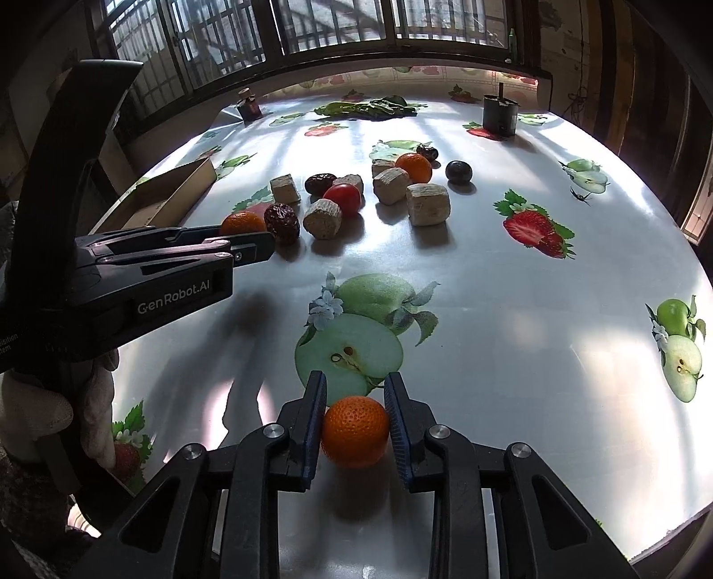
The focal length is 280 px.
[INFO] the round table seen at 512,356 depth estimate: 13.1 cm.
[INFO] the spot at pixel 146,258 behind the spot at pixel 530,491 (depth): 3.9 cm.
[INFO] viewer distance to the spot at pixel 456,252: 18.2 cm.
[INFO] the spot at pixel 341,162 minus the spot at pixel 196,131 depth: -92.4 cm.
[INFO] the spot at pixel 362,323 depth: 16.0 cm.
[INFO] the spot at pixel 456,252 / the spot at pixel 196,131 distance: 178.8 cm.
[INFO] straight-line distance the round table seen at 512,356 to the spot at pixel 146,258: 18.2 cm.
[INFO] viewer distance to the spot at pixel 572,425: 10.0 cm.
